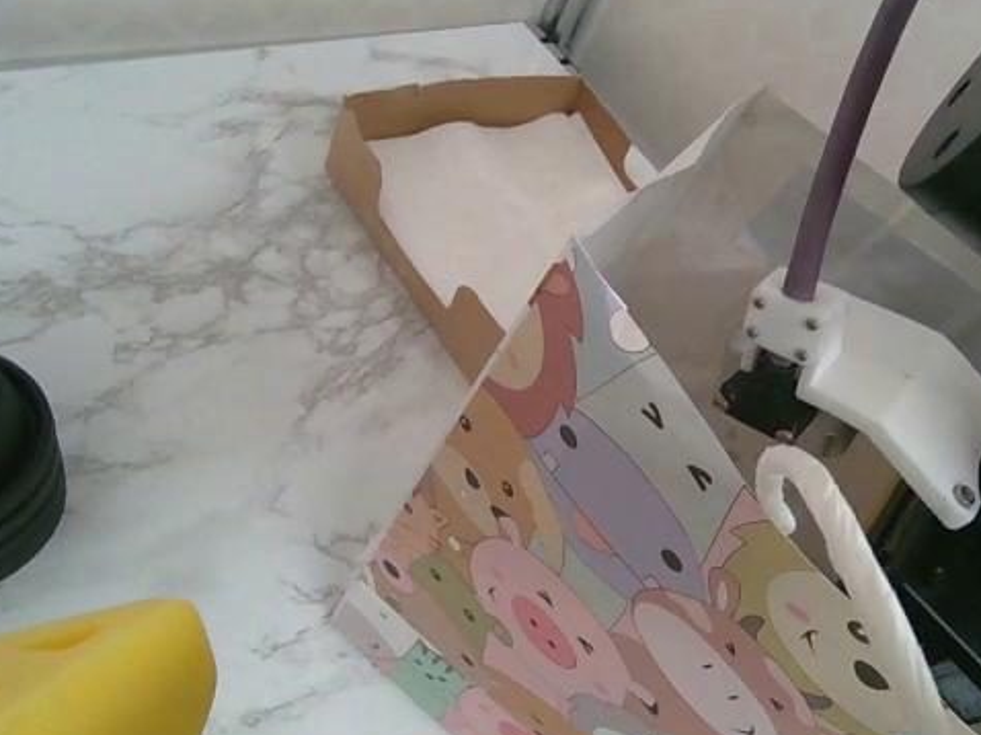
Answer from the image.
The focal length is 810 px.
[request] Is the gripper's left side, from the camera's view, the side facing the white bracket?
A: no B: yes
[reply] A: no
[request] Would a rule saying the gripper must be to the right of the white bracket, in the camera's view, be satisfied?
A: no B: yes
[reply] A: no
